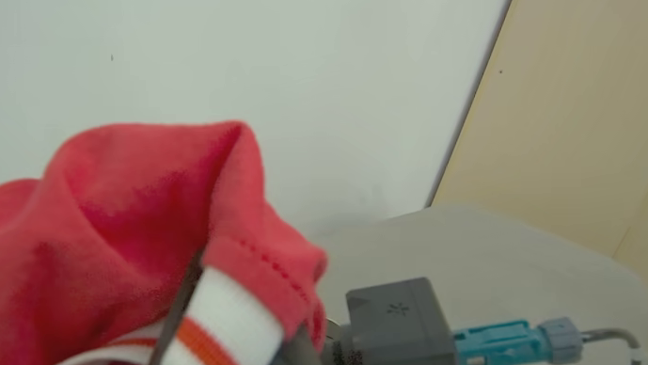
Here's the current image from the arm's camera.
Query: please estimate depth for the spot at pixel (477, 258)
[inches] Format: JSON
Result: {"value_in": 41.1}
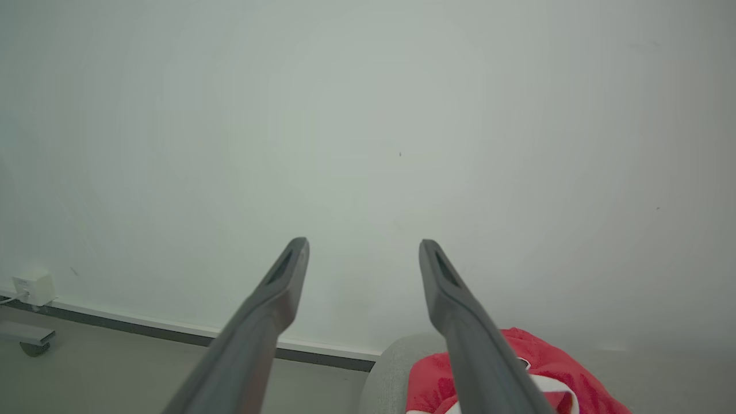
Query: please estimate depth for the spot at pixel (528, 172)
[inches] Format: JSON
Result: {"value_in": 21.8}
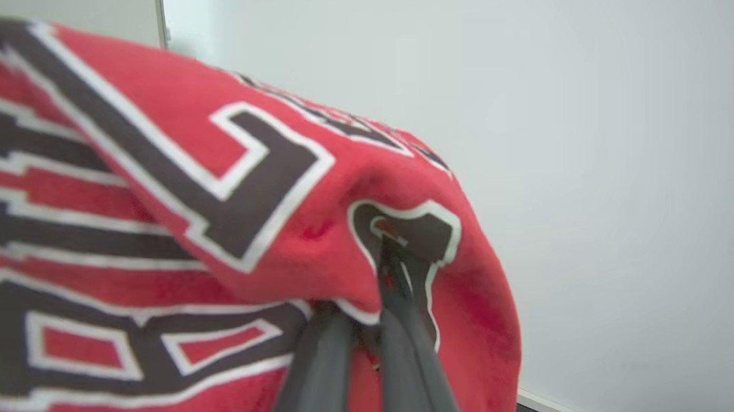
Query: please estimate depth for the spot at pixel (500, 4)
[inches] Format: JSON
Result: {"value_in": 19.5}
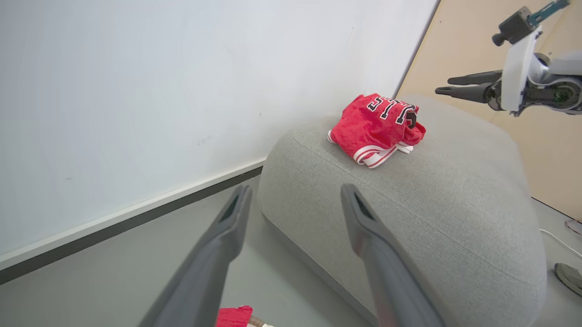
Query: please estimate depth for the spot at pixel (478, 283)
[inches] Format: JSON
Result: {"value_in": 12.2}
